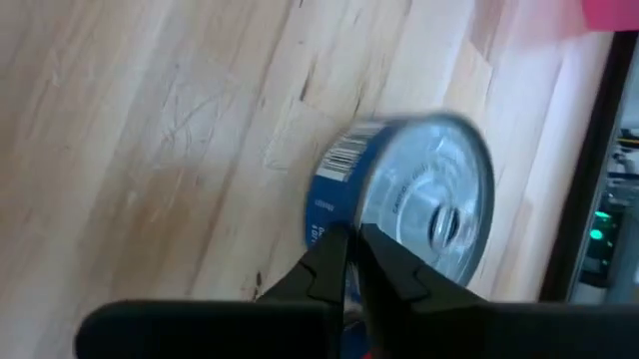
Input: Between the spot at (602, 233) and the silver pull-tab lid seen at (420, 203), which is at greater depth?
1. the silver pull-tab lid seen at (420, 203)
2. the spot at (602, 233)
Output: 2.
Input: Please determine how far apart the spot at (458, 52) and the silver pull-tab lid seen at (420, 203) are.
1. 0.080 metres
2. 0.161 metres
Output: 1.
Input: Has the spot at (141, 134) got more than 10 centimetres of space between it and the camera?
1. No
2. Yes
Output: 1.
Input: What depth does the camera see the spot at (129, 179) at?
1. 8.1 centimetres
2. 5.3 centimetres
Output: 1.
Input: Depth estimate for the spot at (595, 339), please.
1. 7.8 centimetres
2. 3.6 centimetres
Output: 2.
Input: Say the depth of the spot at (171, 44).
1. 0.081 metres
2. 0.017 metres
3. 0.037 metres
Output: 1.
